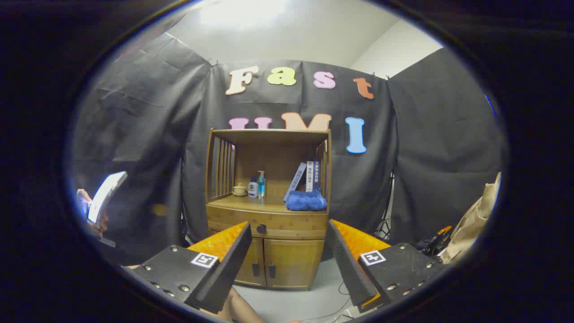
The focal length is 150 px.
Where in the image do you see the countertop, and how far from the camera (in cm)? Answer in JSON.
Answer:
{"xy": [251, 205], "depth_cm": 66.0}

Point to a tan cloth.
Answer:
(475, 220)

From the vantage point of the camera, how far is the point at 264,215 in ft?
1.871

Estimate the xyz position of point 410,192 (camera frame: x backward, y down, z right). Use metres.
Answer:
(-0.863, 0.225, 0.955)

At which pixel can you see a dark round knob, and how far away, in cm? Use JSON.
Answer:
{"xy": [261, 229], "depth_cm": 53.1}

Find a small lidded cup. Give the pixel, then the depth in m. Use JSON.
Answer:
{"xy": [240, 189], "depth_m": 0.856}

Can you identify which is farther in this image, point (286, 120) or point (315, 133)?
point (286, 120)

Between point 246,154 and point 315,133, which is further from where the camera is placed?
point 246,154

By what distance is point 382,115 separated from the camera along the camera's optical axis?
1014 millimetres

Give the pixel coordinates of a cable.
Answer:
(336, 309)

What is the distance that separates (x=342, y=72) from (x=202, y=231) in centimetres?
197.7

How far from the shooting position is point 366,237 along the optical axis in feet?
0.328

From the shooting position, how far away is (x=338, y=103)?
1010mm

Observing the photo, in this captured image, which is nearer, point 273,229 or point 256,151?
point 273,229

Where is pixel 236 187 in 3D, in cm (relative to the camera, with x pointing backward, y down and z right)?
(-84.7, 13.8, -32.9)

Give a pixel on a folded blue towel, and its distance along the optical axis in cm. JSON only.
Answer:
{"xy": [306, 200], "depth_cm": 59.6}

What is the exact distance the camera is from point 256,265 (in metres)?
0.549

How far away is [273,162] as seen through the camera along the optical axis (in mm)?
971

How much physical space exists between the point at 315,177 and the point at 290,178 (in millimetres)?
231

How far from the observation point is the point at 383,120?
3.298ft

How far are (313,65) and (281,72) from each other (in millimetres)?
316

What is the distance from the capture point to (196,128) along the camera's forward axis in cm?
87.7

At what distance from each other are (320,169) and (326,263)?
0.955 meters
